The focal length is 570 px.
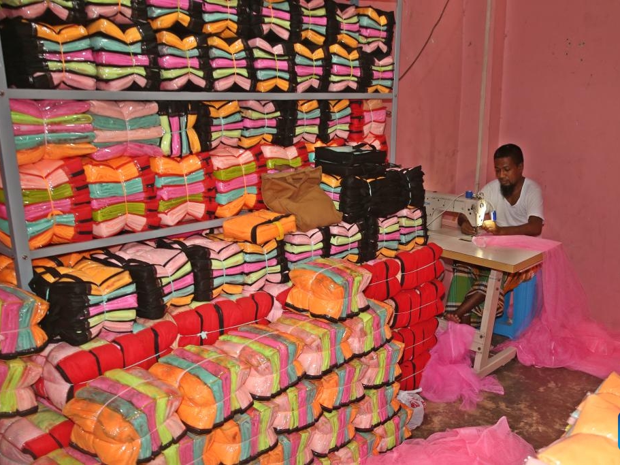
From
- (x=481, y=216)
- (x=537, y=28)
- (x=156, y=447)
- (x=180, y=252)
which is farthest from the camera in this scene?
(x=537, y=28)

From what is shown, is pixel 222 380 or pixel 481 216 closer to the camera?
pixel 222 380

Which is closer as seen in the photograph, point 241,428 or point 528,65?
point 241,428

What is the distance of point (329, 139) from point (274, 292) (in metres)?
1.18

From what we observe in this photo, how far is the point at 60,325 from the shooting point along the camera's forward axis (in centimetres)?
240

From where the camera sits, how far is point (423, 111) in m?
5.14

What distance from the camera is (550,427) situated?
3.66 meters

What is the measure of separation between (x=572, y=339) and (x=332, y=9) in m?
3.10

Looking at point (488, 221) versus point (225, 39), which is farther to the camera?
point (488, 221)

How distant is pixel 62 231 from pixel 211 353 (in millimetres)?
853

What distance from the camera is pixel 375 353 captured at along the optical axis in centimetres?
317

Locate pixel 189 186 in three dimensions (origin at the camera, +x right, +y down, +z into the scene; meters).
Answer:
(-0.62, -0.24, 2.95)

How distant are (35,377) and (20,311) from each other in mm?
286

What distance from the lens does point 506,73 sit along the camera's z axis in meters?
5.38

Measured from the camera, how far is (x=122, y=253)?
2768 millimetres

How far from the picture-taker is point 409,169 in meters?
3.72

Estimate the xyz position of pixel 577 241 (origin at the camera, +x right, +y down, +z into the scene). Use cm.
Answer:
(248, 8, 518)

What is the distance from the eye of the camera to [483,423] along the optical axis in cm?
371

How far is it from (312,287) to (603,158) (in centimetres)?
332

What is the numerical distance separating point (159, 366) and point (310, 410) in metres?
0.80

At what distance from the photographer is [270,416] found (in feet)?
8.42

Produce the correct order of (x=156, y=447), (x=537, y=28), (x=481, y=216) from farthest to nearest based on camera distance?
1. (x=537, y=28)
2. (x=481, y=216)
3. (x=156, y=447)

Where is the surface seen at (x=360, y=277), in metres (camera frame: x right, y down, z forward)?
(0.27, 0.24, 3.00)
